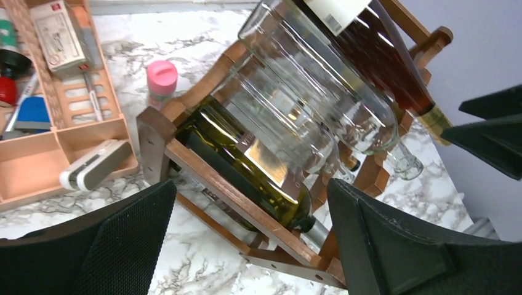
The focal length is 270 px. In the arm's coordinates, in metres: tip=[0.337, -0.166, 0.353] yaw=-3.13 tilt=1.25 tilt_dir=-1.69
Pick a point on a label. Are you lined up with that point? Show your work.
Label: pixel (248, 145)
Where the gripper would land if lowered vertically: (181, 227)
Gap right in the picture ≈ 0.047 m
Gap up in the picture ≈ 0.080 m
Picture right, in the arm's axes = (cos(yaw), sin(yaw)) = (cos(-3.13), sin(-3.13)) = (-1.000, -0.012)
Picture up, in the arm's axes = (-sin(yaw), cos(yaw)) = (0.012, -1.000)
Move = gap right · picture right + gap up · picture up = 0.047 · (-1.000, -0.012) + 0.080 · (0.012, -1.000) = (-0.046, -0.081) m
Target = tip + move = (0.337, -0.166) + (-0.046, -0.081) = (0.291, -0.247) m
Distance to move = √((-0.046)² + (-0.081)²) = 0.093 m
Lined up (within 0.02 m)? 0.093 ≥ 0.02, so no
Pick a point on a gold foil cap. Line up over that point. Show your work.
Gold foil cap: pixel (434, 120)
Where the gripper would land if lowered vertically: (181, 227)
Gap right in the picture ≈ 0.280 m
Gap up in the picture ≈ 0.126 m
Picture right, in the arm's axes = (cos(yaw), sin(yaw)) = (cos(-3.13), sin(-3.13)) = (-1.000, -0.012)
Picture up, in the arm's axes = (-sin(yaw), cos(yaw)) = (0.012, -1.000)
Move = gap right · picture right + gap up · picture up = 0.280 · (-1.000, -0.012) + 0.126 · (0.012, -1.000) = (-0.278, -0.129) m
Target = tip + move = (0.337, -0.166) + (-0.278, -0.129) = (0.059, -0.295) m
Distance to move = √((-0.278)² + (-0.129)²) = 0.306 m
Lined up to begin with (within 0.02 m)? 0.306 ≥ 0.02, so no
